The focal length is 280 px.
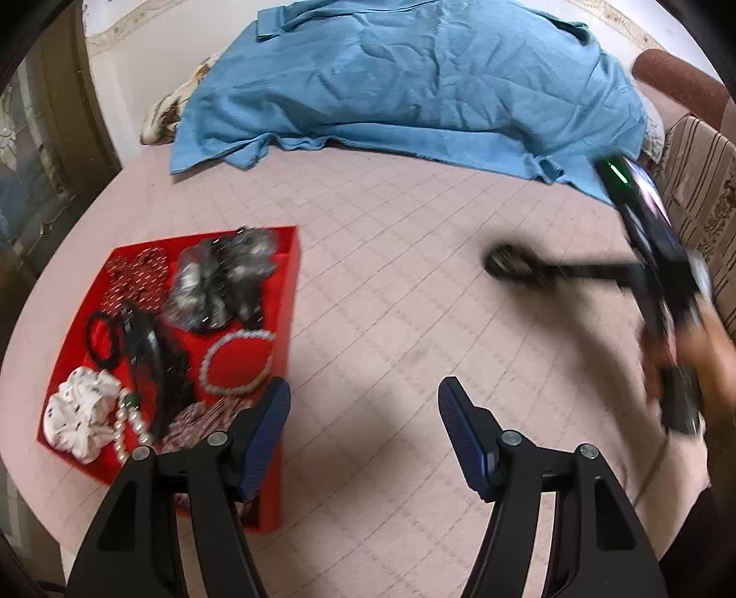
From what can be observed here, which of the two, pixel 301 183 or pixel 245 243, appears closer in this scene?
pixel 245 243

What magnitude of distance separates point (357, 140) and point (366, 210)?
0.205m

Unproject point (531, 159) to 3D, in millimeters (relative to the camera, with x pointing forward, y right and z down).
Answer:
(404, 305, -275)

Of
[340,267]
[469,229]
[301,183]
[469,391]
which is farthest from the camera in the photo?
[301,183]

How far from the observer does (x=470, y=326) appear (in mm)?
221

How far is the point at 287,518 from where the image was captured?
0.434 feet

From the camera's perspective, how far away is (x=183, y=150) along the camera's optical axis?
0.380 m

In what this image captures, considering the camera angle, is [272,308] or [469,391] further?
[272,308]

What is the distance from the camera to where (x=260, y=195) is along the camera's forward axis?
1.095 feet

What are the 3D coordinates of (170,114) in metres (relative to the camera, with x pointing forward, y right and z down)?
(0.400, -0.431, -0.430)

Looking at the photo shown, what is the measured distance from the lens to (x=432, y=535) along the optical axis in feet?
0.414

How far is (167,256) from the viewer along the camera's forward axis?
0.244 m

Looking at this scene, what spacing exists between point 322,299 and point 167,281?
16.3 centimetres

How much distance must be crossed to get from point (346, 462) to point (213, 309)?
14.0 cm

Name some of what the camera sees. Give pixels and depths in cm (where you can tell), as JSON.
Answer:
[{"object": "blue cloth", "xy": [414, 83], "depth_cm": 34.2}, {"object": "red tray", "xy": [283, 322], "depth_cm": 18.9}, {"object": "plaid scrunchie", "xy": [198, 419], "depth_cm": 13.9}, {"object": "grey-black scrunchie", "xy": [221, 285], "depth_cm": 19.0}, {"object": "white scrunchie", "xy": [83, 414]}, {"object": "pearl bracelet", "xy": [237, 363]}]

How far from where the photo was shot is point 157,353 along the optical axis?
15.0 cm

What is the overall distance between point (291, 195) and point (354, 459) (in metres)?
0.305

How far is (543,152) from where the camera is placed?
40.3cm
